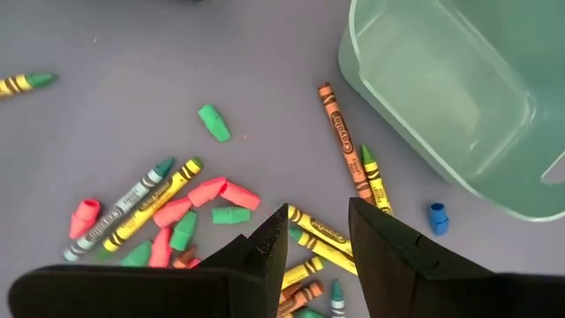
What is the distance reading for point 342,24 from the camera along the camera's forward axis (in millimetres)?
187

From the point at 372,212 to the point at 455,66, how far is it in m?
0.158

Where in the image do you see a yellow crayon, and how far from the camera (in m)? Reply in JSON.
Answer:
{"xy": [320, 231], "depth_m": 0.190}

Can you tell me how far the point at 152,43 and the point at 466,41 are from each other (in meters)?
0.206

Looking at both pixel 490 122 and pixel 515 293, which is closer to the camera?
pixel 515 293

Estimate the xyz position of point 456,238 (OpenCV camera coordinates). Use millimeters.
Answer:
(125, 55, 205)

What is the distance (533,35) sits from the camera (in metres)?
0.164

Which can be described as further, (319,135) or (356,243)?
(319,135)

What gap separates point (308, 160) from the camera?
0.629 feet

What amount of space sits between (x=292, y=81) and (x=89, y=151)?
0.137m

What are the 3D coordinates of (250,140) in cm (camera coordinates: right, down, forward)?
(-2.3, -1.4, 18.7)

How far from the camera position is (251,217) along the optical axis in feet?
0.627

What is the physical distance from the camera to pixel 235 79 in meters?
0.184

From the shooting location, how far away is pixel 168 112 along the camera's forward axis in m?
0.181

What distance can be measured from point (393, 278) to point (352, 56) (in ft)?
0.357

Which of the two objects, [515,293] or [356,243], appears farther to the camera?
[356,243]

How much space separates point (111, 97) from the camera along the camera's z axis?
17.8 centimetres

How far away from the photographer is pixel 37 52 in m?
0.172

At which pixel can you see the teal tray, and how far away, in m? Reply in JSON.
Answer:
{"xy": [459, 97], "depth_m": 0.195}
